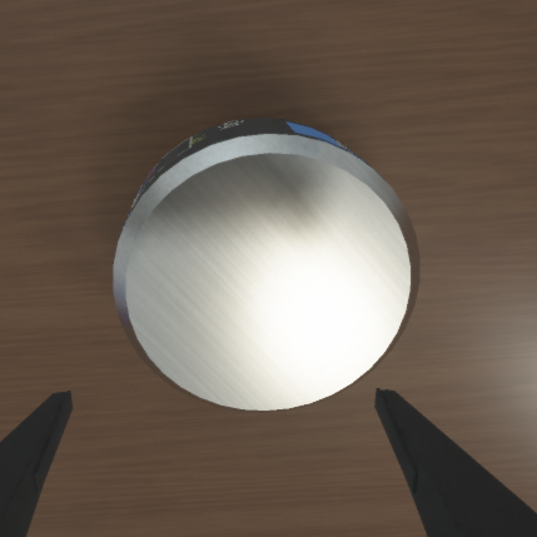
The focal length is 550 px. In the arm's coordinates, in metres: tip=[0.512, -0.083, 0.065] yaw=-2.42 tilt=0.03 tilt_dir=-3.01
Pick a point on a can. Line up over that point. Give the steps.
Can: pixel (264, 267)
Going straight down, the gripper lands at: (217, 305)
Error right in the picture ≈ 0.013 m
Error up in the picture ≈ 0.011 m
Picture right, in the arm's axes = (cos(yaw), sin(yaw)) = (cos(-2.42), sin(-2.42)) = (-0.751, -0.661)
Picture up, in the arm's axes = (-sin(yaw), cos(yaw)) = (0.661, -0.751)
Move = error right × picture right + error up × picture up = 0.013 × (-0.751, -0.661) + 0.011 × (0.661, -0.751) = (-0.002, -0.017) m
Target = tip + move = (0.512, -0.083) + (-0.002, -0.017) = (0.510, -0.100) m
Distance to move = √((-0.002)² + (-0.017)²) = 0.017 m
Lined up before the move (within 0.02 m)? 0.017 < 0.02, so yes
